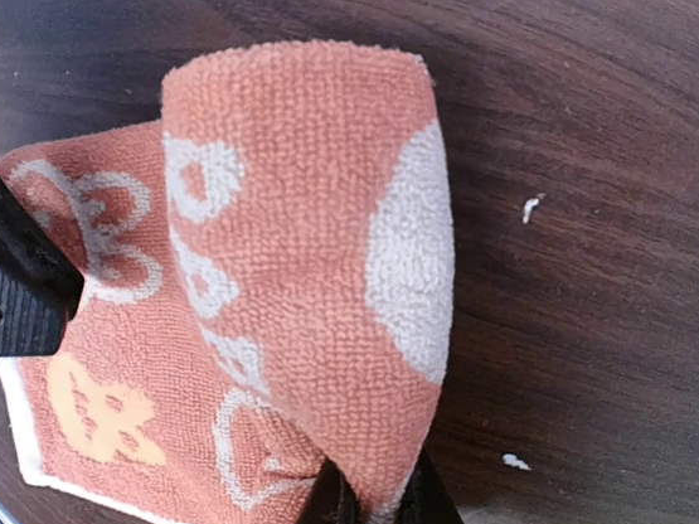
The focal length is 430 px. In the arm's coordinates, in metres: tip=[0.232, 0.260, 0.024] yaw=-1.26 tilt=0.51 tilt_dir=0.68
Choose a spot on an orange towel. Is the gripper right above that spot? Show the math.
Orange towel: pixel (257, 236)
Where the gripper would land: (378, 456)
Offset right in the picture ≈ -0.015 m
Offset up in the picture ≈ 0.052 m
Picture right, in the arm's axes = (cos(yaw), sin(yaw)) = (cos(-1.26), sin(-1.26)) = (0.306, -0.952)
Picture up, in the arm's axes = (-sin(yaw), cos(yaw)) = (0.952, 0.306)
Move = offset right * picture right + offset up * picture up = -0.015 * (0.306, -0.952) + 0.052 * (0.952, 0.306) = (0.045, 0.030) m
New position = tip + move = (0.232, 0.260) + (0.045, 0.030) = (0.277, 0.290) m
Distance to move = sqrt(0.045^2 + 0.030^2) = 0.054 m
Lined up (within 0.02 m)? 0.054 >= 0.02, so no
